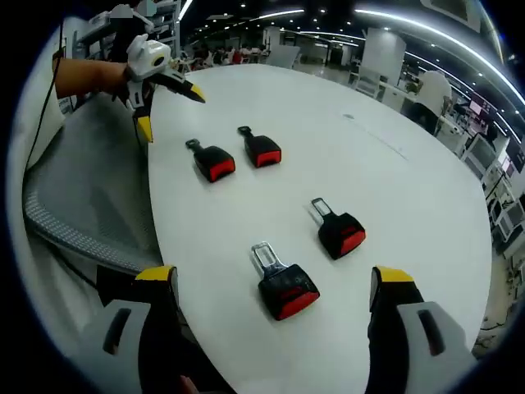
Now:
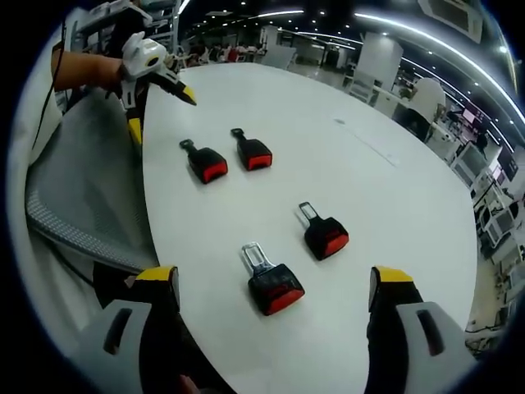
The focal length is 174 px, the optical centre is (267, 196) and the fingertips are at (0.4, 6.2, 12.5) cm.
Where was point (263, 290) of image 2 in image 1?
[275, 293]
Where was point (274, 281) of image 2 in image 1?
[286, 283]
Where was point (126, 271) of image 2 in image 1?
[131, 274]
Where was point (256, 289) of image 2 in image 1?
[267, 292]
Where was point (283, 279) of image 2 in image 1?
[296, 281]
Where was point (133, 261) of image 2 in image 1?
[136, 264]
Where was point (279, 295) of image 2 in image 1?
[292, 298]
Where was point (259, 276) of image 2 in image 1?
[270, 278]
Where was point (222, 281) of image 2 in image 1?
[231, 284]
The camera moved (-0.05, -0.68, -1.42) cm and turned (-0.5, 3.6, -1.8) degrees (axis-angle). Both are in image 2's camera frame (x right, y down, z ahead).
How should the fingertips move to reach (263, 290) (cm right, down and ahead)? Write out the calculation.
In image 1: (275, 293)
Lens distortion: too large to triangulate
Depth ~ 16.7 cm
Right of the camera ~ -0.4 cm
Down from the camera ~ 10.1 cm
From the fingertips = (right, down, depth) - fingertips = (-0.4, 10.1, 16.7) - (0.4, 6.2, 12.5) = (-0.8, 3.9, 4.2) cm
If I closed now, would that point be between the fingertips? no
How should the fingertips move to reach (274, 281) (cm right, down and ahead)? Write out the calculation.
In image 1: (286, 283)
Lens distortion: small
Without the rotation = (286, 283) rotated by (0.5, -3.6, 1.8) degrees = (272, 281)
Disparity in x = 272 - 274 = -2 px, too small to triangulate
Depth ~ 17.4 cm
Right of the camera ~ 0.8 cm
Down from the camera ~ 9.4 cm
From the fingertips = (right, down, depth) - fingertips = (0.8, 9.4, 17.4) - (0.4, 6.2, 12.5) = (0.4, 3.2, 4.9) cm
If I closed now, would that point be between the fingertips? no
